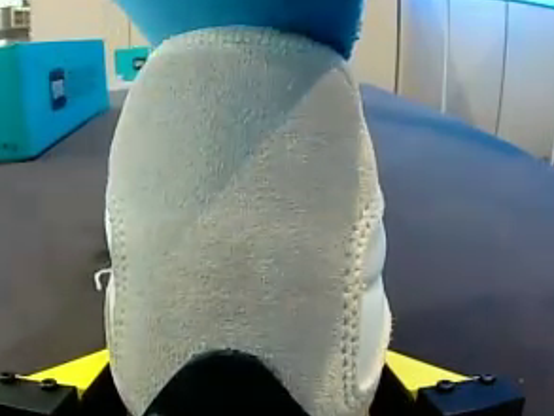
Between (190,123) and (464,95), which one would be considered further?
(464,95)

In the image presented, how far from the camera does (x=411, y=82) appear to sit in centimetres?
215.1

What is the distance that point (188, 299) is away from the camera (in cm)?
6.9

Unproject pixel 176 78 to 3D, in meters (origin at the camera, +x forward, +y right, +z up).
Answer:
(0.066, -0.017, 0.023)

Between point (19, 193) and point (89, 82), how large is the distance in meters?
0.357

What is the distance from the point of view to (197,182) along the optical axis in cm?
6.8

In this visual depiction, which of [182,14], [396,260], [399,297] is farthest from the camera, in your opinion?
[396,260]

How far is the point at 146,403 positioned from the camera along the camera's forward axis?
0.229 feet

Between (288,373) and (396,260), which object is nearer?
(288,373)

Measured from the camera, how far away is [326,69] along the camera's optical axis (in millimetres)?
68

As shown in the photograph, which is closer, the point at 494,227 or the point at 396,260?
the point at 396,260

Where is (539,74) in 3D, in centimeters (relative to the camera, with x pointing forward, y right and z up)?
(213.8, 176.5, 86.9)

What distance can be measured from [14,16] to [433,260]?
456.6 centimetres

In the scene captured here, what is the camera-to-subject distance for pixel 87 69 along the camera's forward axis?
589 mm

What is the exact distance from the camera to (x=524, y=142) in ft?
7.729

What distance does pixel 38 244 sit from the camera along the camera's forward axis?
0.234 m

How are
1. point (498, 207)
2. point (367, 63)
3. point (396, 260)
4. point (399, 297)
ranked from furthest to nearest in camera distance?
1. point (367, 63)
2. point (498, 207)
3. point (396, 260)
4. point (399, 297)

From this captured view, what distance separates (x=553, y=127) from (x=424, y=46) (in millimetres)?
1171

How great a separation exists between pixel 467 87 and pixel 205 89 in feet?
8.517

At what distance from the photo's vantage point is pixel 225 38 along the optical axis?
0.216 ft

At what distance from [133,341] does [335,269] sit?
0.041 metres

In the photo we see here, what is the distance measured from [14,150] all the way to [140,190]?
441mm

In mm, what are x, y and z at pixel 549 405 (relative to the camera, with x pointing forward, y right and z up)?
(122, 114, -81)
